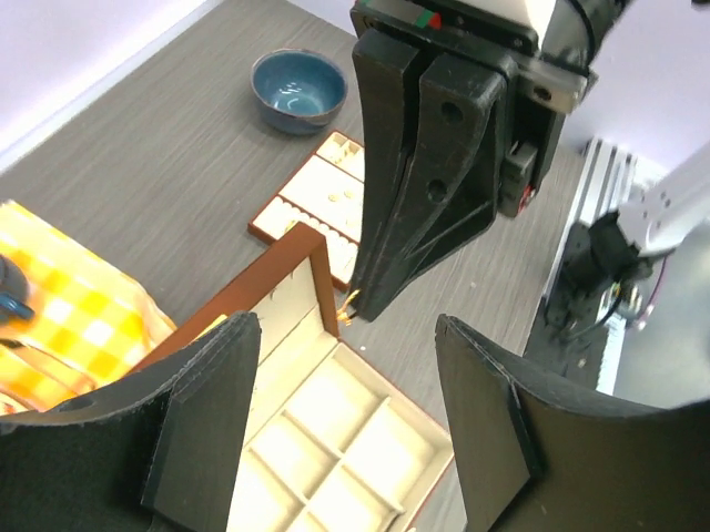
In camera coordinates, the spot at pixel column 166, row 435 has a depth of 75 millimetres.
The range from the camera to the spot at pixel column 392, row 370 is 534 millimetres.
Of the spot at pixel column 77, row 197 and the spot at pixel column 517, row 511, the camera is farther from the spot at pixel column 77, row 197.
